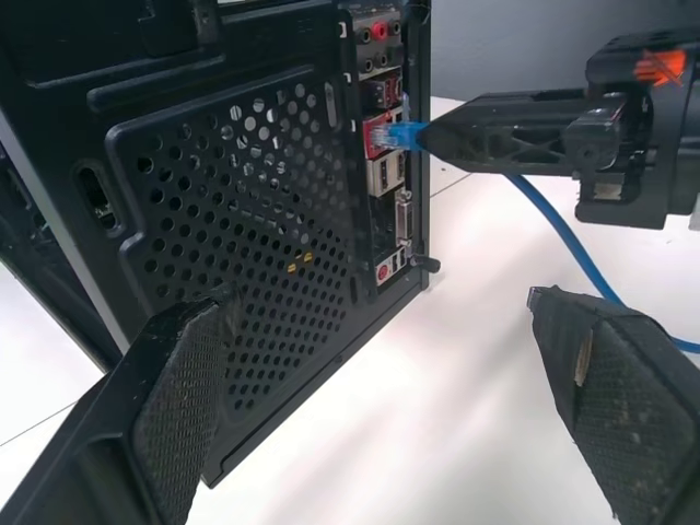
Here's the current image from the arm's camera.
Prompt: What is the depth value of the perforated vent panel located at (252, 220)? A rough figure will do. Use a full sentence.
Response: The estimated depth of the perforated vent panel located at (252, 220) from the camera is 17 cm.

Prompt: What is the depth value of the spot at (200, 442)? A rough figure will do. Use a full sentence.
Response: The estimated depth of the spot at (200, 442) from the camera is 8 cm.

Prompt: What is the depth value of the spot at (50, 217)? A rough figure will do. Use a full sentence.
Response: The estimated depth of the spot at (50, 217) from the camera is 12 cm.

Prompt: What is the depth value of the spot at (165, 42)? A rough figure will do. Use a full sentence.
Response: The estimated depth of the spot at (165, 42) from the camera is 13 cm.

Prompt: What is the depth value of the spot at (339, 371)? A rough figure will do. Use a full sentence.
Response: The estimated depth of the spot at (339, 371) from the camera is 25 cm.

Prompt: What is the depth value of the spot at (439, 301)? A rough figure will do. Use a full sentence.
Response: The estimated depth of the spot at (439, 301) from the camera is 29 cm.

